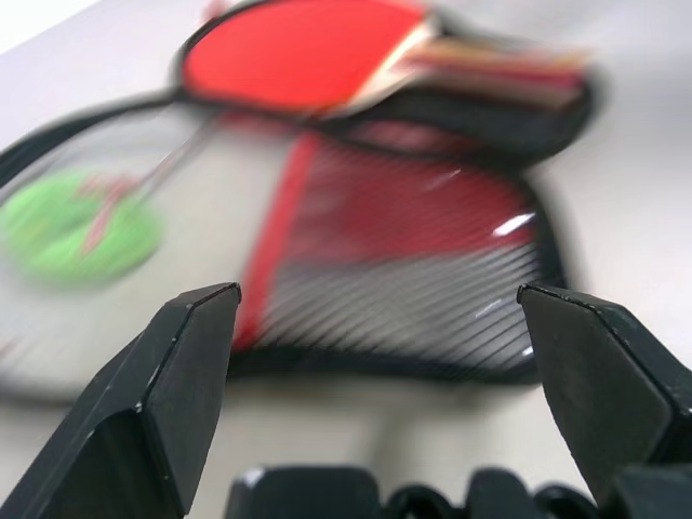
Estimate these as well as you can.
Operator: Where along the depth axis is pixel (560, 416), counting from the camera, in centimeters? Round it. Write numbers in words.
Robot: Nine centimetres.
Operator: Where along the depth axis is pixel (442, 265), counting from the camera, in centimeters? Round it. Write numbers in words.
Robot: Sixteen centimetres.
Operator: Where along the depth axis is pixel (607, 465), counting from the camera, in centimeters? Round it. Write numbers in words.
Robot: Seven centimetres.
Operator: Where along the depth axis is pixel (348, 111), counting from the camera, in centimeters? Round it. Write numbers in words.
Robot: Twenty-two centimetres.
Operator: Where along the depth axis is pixel (422, 280), counting from the camera, in centimeters? Round it. Write numbers in words.
Robot: Sixteen centimetres.
